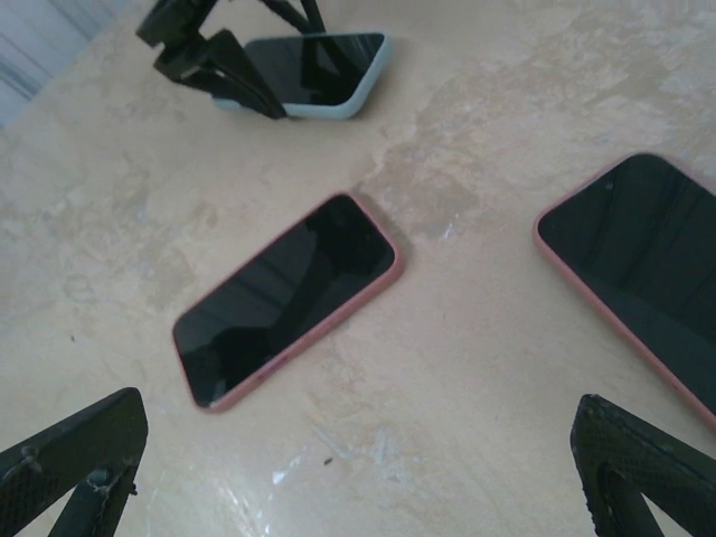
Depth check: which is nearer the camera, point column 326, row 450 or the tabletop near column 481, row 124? point column 326, row 450
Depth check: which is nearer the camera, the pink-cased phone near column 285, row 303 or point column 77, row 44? pink-cased phone near column 285, row 303
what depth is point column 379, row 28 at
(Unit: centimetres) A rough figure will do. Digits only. 35
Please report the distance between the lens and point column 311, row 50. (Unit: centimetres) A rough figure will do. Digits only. 33
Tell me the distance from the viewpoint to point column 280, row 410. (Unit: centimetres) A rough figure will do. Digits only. 24
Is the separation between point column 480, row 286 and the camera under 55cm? Yes.
